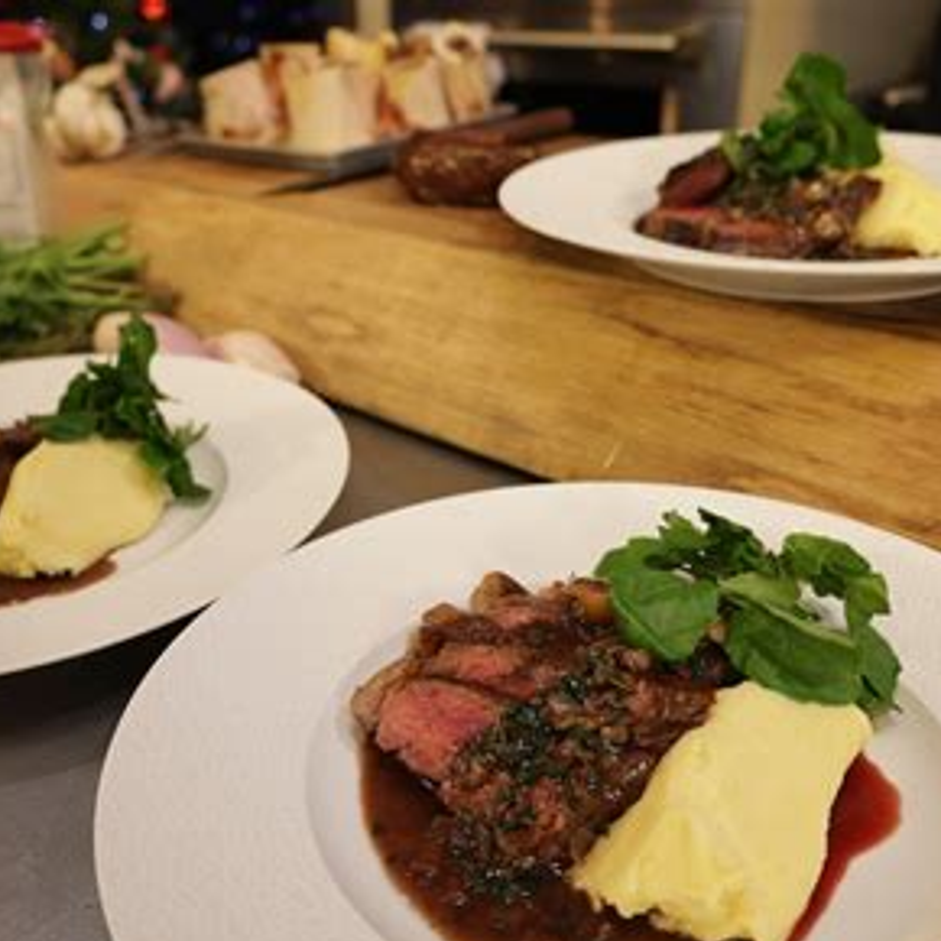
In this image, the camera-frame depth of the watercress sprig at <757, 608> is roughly 384 millimetres.
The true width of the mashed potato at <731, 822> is 50 millimetres.
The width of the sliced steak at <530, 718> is 81 millimetres.
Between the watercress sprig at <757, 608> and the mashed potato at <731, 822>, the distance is 59 millimetres.
